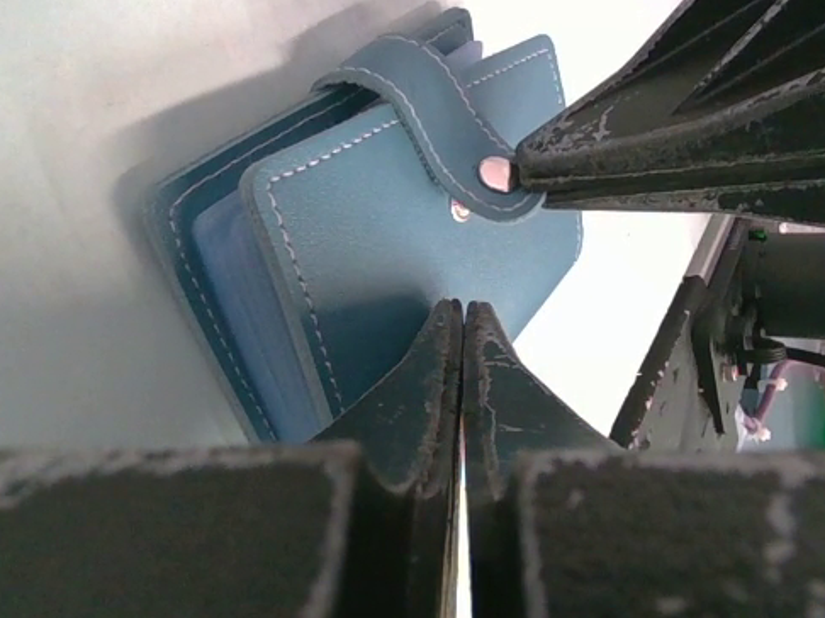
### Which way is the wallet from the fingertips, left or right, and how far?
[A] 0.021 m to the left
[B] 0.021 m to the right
A

